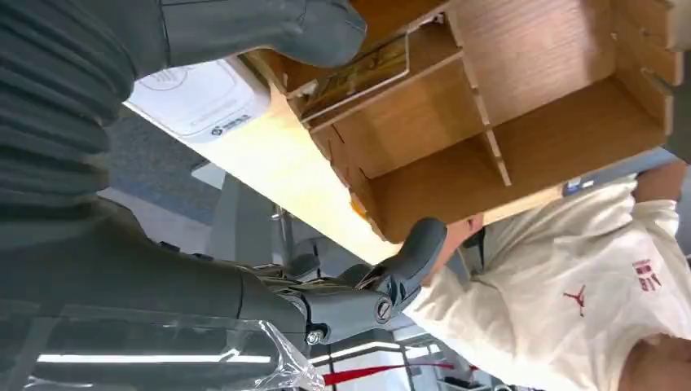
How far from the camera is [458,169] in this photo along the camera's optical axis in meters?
0.257

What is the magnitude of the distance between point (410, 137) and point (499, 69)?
0.073 metres

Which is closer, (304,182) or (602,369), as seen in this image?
(304,182)

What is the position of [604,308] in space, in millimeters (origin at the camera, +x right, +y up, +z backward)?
(475, -203, -642)

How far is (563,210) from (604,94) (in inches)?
22.35

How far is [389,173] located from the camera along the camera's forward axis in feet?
0.927

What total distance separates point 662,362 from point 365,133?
0.661m

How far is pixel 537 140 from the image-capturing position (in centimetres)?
23.9

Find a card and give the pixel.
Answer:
[357,74]

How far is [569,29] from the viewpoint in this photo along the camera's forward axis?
0.217m

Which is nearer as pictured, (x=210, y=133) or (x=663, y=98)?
(x=663, y=98)

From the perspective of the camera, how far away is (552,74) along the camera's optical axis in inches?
9.19

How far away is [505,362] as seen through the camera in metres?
0.636

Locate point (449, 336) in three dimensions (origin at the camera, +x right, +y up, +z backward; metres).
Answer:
(0.196, -0.264, -0.668)

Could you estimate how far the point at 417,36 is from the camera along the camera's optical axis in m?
0.198

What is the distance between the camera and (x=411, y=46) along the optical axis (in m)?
0.197

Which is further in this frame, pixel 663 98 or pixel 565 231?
pixel 565 231

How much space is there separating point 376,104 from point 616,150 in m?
0.153

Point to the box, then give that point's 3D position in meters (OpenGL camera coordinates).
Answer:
(522, 90), at (0.121, 0.074, -0.240)
